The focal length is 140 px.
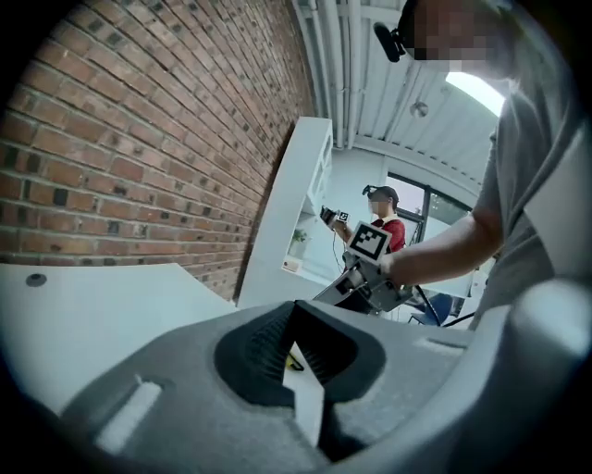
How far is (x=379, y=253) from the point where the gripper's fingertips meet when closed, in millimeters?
168

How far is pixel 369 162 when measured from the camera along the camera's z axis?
198.9 cm

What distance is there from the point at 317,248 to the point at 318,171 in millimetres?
1233

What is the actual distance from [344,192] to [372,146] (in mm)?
932

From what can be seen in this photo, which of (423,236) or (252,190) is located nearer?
(252,190)

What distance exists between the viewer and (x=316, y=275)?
98.5cm

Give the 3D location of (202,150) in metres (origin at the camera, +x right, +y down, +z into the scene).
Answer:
(-0.369, -0.334, 0.439)

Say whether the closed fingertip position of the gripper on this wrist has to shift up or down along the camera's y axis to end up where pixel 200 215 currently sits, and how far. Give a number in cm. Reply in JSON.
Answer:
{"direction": "up", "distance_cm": 14.1}

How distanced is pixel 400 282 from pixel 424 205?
2.838 meters

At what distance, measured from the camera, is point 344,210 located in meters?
2.036

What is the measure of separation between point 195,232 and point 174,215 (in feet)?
0.446

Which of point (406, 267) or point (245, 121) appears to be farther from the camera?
point (245, 121)

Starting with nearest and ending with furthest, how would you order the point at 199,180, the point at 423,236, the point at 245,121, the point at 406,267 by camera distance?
1. the point at 406,267
2. the point at 199,180
3. the point at 245,121
4. the point at 423,236

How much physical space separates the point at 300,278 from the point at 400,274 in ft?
2.252

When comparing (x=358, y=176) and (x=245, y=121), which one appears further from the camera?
(x=358, y=176)

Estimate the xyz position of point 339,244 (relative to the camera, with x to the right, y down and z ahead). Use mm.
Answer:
(650, 146, 1996)

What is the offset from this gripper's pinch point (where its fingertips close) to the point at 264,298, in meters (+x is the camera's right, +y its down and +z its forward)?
(-0.228, 0.388, 0.794)

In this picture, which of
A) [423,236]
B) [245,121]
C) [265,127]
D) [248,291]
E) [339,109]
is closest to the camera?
[245,121]

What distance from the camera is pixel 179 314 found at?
0.244 meters

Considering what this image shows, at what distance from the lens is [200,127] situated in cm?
38.5

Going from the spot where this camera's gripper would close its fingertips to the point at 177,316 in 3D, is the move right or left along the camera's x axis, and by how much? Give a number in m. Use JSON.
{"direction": "left", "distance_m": 0.280}

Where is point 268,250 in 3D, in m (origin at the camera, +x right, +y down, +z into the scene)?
(-0.181, 0.103, 0.914)

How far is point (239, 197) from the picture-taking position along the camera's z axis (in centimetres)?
74.9

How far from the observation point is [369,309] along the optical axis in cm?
23.5

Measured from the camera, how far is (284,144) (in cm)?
99.3

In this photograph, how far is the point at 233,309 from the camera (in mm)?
353

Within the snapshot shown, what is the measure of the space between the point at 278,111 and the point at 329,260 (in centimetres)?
187.4
